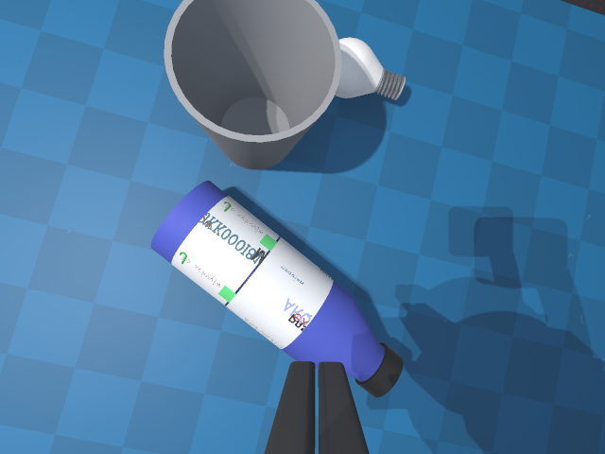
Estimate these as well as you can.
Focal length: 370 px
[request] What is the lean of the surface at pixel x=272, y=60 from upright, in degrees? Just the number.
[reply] 7
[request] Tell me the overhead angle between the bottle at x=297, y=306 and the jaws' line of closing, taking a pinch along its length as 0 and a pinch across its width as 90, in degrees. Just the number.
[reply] 38
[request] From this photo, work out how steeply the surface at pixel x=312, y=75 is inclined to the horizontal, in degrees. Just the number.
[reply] 83
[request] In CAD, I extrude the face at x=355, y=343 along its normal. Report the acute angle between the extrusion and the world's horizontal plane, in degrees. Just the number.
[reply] 64
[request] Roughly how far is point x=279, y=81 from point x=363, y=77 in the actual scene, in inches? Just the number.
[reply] 2
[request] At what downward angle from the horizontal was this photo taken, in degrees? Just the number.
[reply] 82
